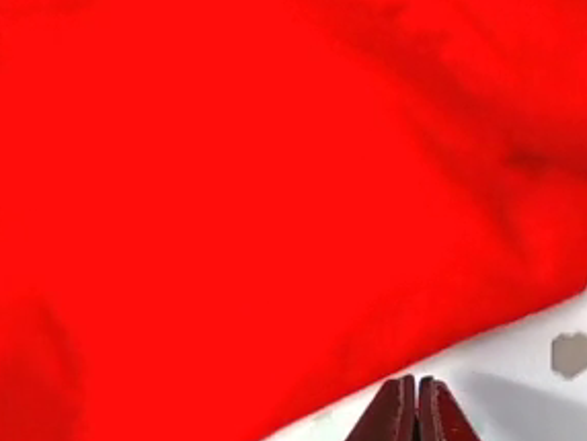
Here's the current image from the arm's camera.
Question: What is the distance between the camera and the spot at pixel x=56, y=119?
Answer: 18.4 centimeters

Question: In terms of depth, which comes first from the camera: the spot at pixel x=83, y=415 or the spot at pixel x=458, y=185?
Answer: The spot at pixel x=458, y=185

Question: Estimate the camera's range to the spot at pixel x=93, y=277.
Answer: 18.4 centimeters

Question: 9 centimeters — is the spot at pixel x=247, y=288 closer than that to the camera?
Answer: Nope

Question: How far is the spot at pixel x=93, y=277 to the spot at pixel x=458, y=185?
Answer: 8.4 centimeters

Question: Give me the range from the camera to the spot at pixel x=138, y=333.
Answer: 18.2 centimeters

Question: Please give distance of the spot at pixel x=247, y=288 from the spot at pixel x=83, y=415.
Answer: 5.1 centimeters

